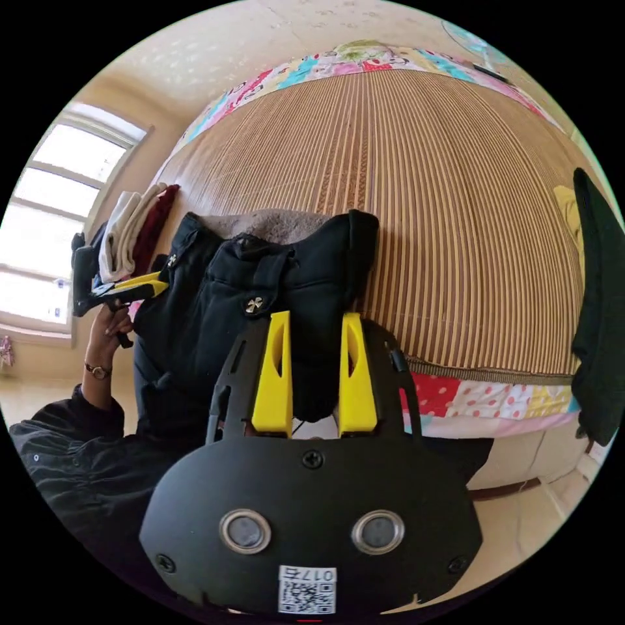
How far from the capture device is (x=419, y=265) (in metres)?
0.14

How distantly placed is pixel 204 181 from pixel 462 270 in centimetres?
51.5

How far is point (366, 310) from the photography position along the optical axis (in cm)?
15.7

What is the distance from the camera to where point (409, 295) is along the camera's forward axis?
0.14 meters

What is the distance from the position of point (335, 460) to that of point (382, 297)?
13.5cm

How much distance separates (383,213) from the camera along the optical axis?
159 mm

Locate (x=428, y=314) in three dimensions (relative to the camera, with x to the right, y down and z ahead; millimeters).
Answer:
(98, -4, 136)

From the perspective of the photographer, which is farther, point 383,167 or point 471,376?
point 383,167

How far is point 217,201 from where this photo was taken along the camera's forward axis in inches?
10.65

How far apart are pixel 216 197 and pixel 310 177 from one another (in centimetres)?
20.3

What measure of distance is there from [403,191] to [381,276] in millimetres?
102

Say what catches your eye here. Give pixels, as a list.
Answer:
- patchwork quilt (495,397)
- black garment (599,312)

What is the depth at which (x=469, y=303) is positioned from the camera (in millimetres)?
123

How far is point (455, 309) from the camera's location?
127mm

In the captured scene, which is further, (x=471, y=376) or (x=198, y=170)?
(x=198, y=170)

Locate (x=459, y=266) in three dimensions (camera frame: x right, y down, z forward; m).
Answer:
(0.131, -0.046, 0.128)

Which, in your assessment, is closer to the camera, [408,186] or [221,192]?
[408,186]

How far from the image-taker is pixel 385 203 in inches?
6.25
